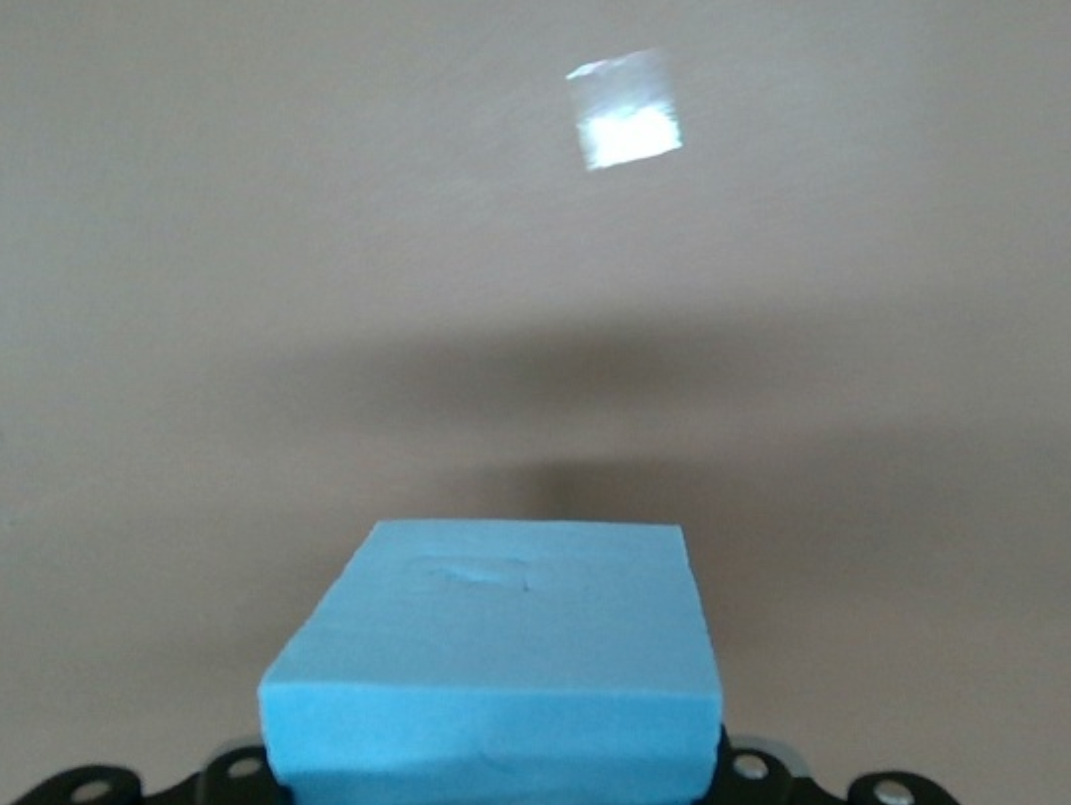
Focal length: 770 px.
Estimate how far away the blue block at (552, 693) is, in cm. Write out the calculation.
Physical span ≈ 6.4 cm
Endpoints: (259, 693), (720, 693)
Span in the image = 720 - 259 = 461 px
Depth = focal length × physical span / span in the image = 770 × 6.4 / 461 = 10.7 cm
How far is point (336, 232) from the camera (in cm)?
23.5
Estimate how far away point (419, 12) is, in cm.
22.0
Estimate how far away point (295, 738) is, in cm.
10.6
